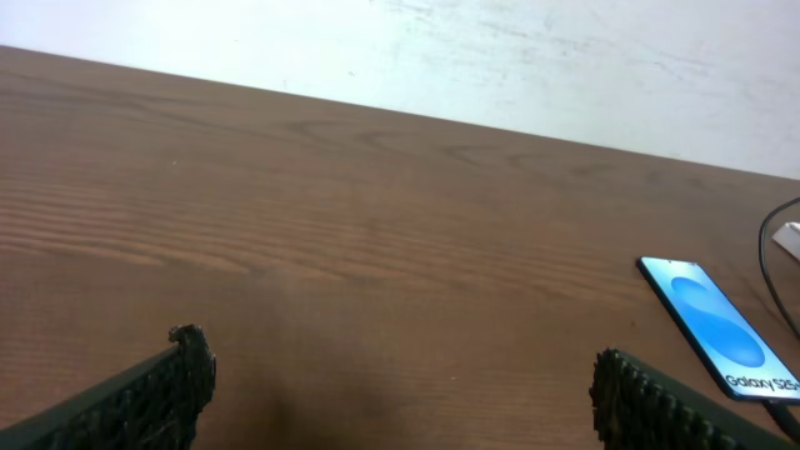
Prompt: what move, relative to the hand itself, reaches the phone at [751, 374]
Response: right by 28.5 centimeters, down by 18.1 centimeters, forward by 17.1 centimeters

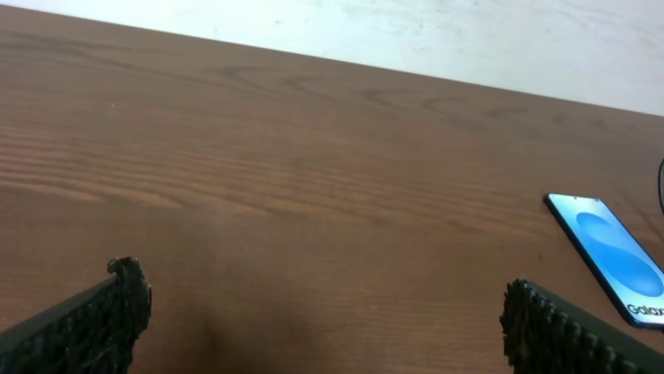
Prompt: what move, relative to the hand itself, reaches the phone at [651, 304]
Response: right by 28.4 centimeters, down by 18.1 centimeters, forward by 16.9 centimeters

